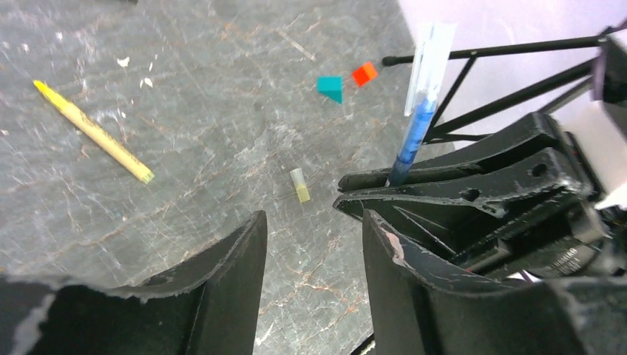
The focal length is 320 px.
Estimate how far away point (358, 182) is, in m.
0.206
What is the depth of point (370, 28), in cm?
59.3
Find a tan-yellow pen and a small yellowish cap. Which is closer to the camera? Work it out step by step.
Tan-yellow pen: pixel (92, 132), depth ≈ 24.6 cm
Small yellowish cap: pixel (299, 185), depth ≈ 36.5 cm
Comparison: 24.6 < 36.5
Answer: tan-yellow pen
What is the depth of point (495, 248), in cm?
17.3
